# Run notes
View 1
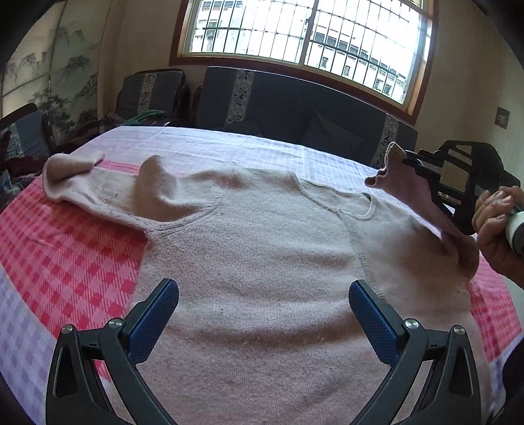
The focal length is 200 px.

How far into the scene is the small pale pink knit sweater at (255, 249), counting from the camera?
20.0 cm.
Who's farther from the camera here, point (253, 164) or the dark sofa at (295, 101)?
The dark sofa at (295, 101).
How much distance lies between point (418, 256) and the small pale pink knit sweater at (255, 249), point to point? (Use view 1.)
25.4 cm.
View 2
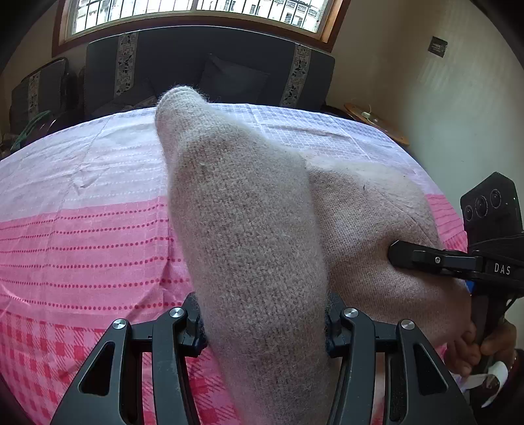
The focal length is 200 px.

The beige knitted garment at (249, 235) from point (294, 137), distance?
33.6 cm.
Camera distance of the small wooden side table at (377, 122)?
106.5 cm.
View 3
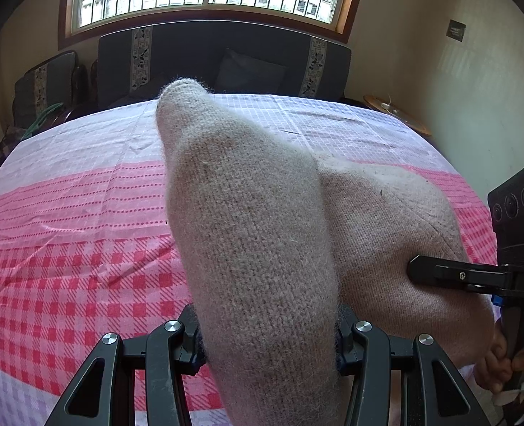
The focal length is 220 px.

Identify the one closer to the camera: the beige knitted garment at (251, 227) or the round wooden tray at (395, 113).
The beige knitted garment.
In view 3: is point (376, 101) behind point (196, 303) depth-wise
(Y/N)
Y.
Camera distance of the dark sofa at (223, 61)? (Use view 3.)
98.6 cm.
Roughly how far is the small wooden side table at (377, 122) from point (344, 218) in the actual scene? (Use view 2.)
133.3 cm.
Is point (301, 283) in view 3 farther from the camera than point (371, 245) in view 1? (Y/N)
N.
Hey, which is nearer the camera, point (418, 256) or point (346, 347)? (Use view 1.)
Point (346, 347).
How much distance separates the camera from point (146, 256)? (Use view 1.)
16.3 cm.
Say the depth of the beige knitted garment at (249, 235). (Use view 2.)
7.7 cm.
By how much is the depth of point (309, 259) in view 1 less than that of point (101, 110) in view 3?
75.1 cm.
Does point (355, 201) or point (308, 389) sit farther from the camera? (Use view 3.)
Point (355, 201).
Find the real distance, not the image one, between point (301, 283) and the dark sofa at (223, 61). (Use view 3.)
126.9 cm.
